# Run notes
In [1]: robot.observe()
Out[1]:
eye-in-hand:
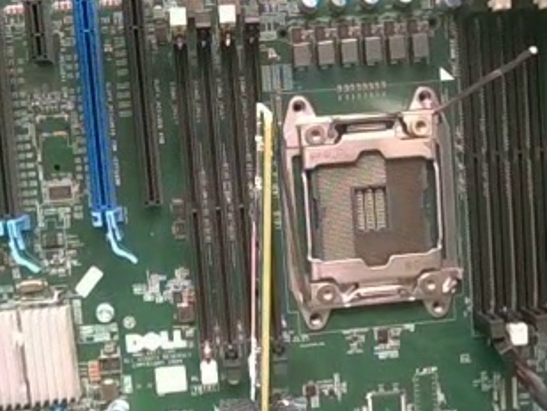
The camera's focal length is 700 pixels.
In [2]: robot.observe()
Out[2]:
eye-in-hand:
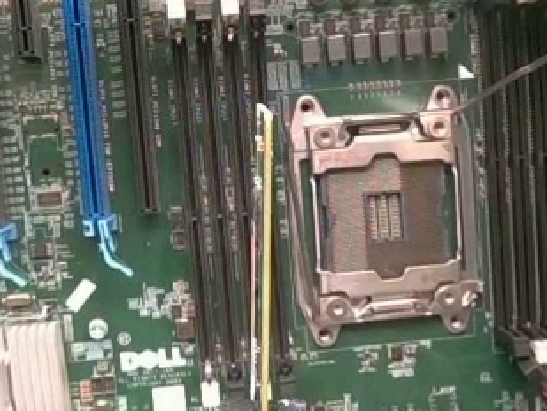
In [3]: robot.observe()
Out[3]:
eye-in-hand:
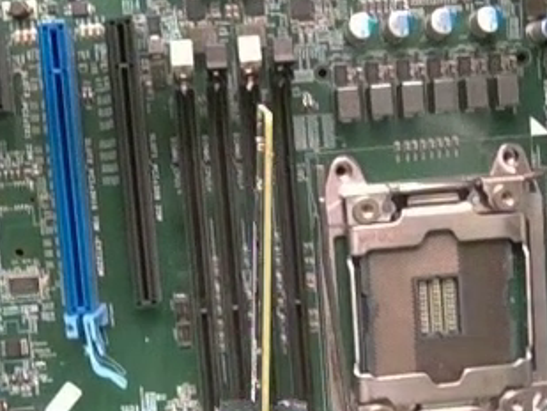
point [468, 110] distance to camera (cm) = 23.3
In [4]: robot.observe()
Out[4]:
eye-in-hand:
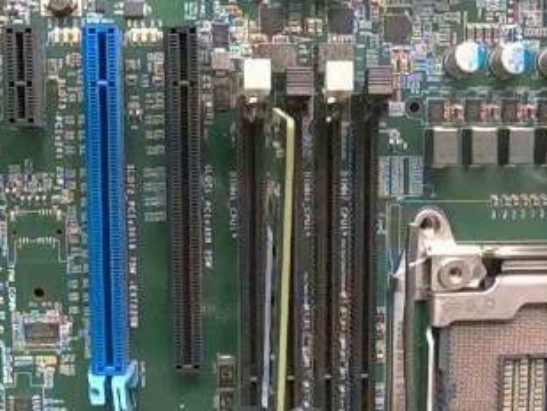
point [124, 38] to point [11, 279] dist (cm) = 7.2
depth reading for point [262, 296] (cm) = 19.3
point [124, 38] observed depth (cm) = 18.4
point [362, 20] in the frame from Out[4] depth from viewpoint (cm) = 19.1
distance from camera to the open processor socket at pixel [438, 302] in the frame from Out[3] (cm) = 23.8
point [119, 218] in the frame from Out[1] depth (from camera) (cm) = 30.0
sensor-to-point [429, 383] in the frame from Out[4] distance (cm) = 19.9
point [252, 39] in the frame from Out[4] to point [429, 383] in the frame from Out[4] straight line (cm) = 10.7
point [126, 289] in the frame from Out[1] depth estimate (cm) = 30.8
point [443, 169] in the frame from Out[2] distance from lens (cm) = 29.4
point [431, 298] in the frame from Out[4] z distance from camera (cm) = 19.4
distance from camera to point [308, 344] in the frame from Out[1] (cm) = 31.9
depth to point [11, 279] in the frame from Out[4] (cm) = 18.6
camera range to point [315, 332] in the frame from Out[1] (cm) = 31.9
